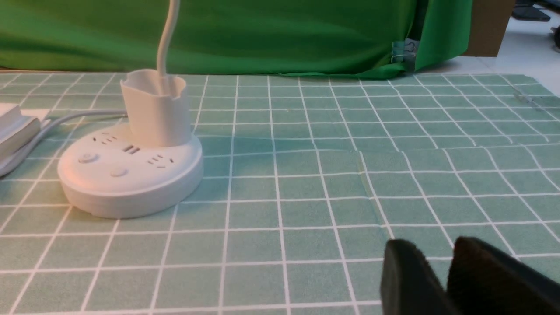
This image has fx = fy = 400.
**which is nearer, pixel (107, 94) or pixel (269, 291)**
Pretty sure it's pixel (269, 291).

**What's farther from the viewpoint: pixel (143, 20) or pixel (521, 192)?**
Pixel (143, 20), I'd say.

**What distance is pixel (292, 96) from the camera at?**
Approximately 22.1 inches.

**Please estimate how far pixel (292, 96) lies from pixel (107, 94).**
Straight line: 10.0 inches.

